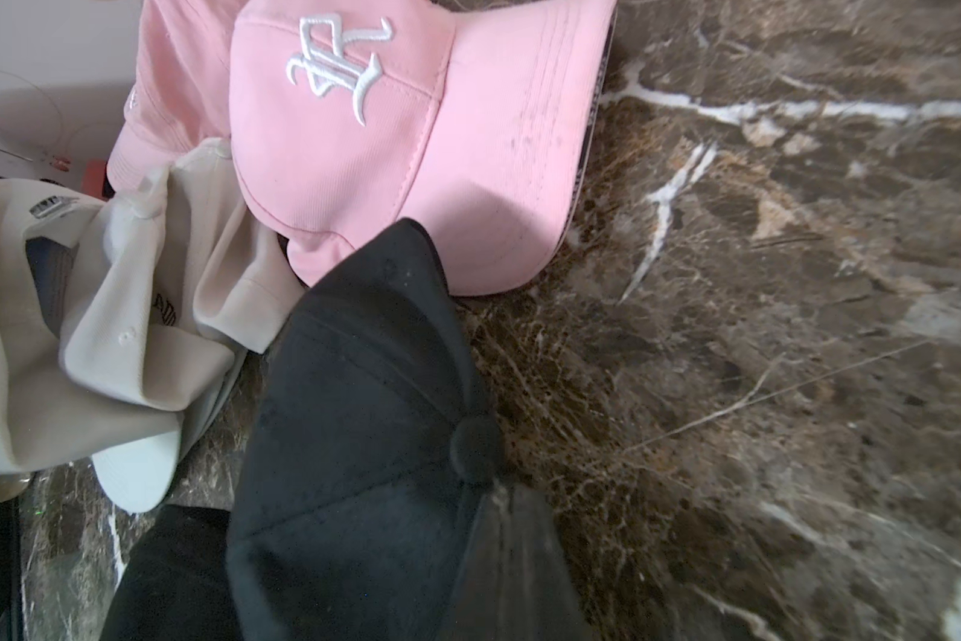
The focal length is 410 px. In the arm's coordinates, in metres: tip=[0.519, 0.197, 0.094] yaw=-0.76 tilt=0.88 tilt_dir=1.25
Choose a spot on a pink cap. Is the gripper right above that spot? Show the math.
Pink cap: at (407, 110)
Spot straight below the gripper: (604, 475)
Offset right in the image ≈ -0.067 m
Offset up in the image ≈ 0.145 m
Image right, in the arm's axes = (cos(yaw), sin(yaw)) = (cos(-0.76), sin(-0.76)) = (0.725, -0.689)
Image up, in the arm's axes = (-sin(yaw), cos(yaw)) = (0.689, 0.725)
Move = offset right × image right + offset up × image up = -0.067 × (0.725, -0.689) + 0.145 × (0.689, 0.725) = (0.051, 0.151) m
Goal = tip + move = (0.519, 0.197) + (0.051, 0.151) = (0.570, 0.348) m
Distance to move = √(0.051² + 0.151²) = 0.159 m
Lined up (within 0.02 m)? 0.159 ≥ 0.02, so no
